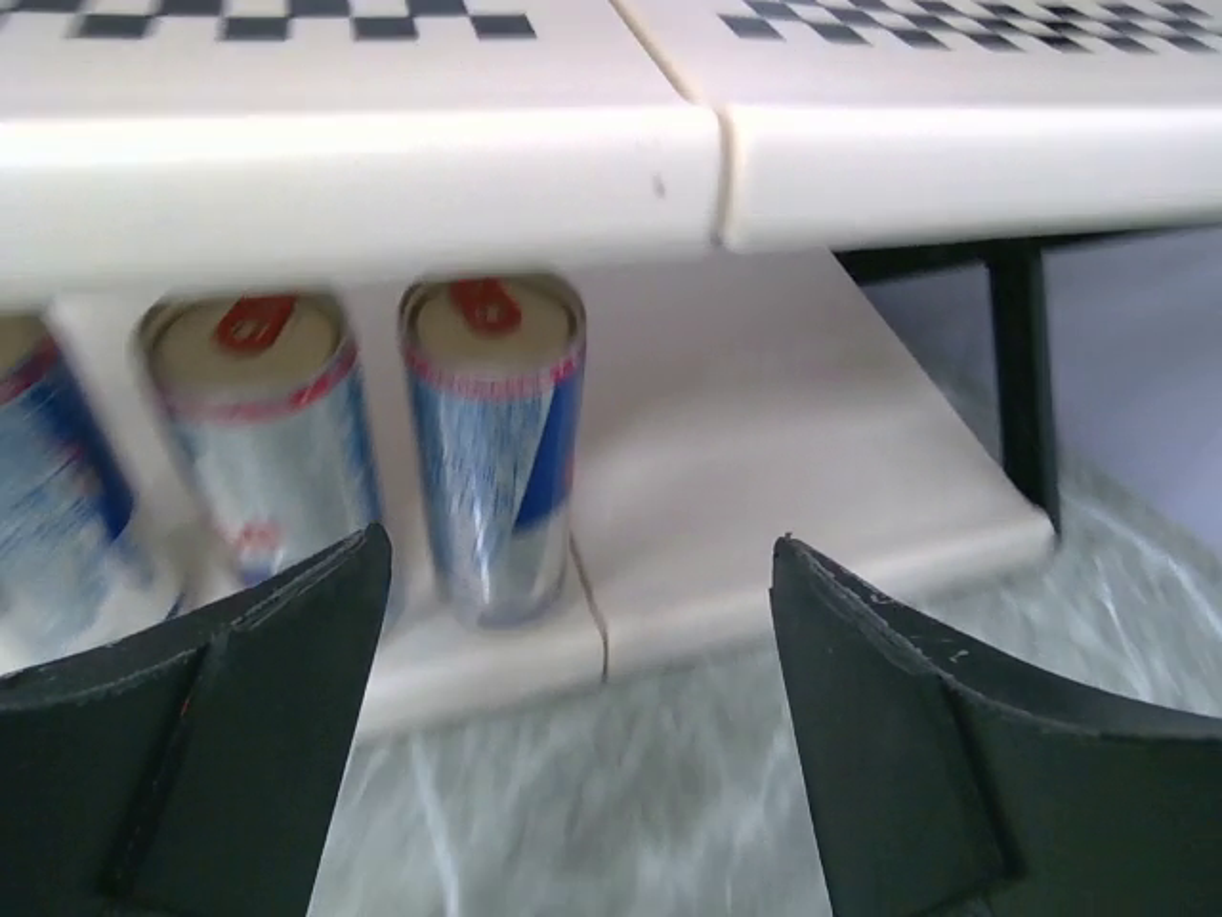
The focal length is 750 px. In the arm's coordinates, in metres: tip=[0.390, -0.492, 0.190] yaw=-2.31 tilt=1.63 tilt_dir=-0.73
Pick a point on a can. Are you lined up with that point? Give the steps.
Can: at (493, 348)
Going straight down, the gripper lands at: (525, 822)
Gap right in the image ≈ -0.024 m
Gap up in the image ≈ 0.065 m
Image right, in the arm's axes = (cos(yaw), sin(yaw)) = (cos(-2.31), sin(-2.31)) = (-0.674, -0.739)
Image up, in the arm's axes = (-sin(yaw), cos(yaw)) = (0.739, -0.674)
Move = gap right · image right + gap up · image up = -0.024 · (-0.674, -0.739) + 0.065 · (0.739, -0.674) = (0.064, -0.026) m
Target = tip + move = (0.390, -0.492) + (0.064, -0.026) = (0.454, -0.518) m
Distance to move = √(0.064² + (-0.026)²) = 0.069 m
Lined up (within 0.02 m)? 0.069 ≥ 0.02, so no
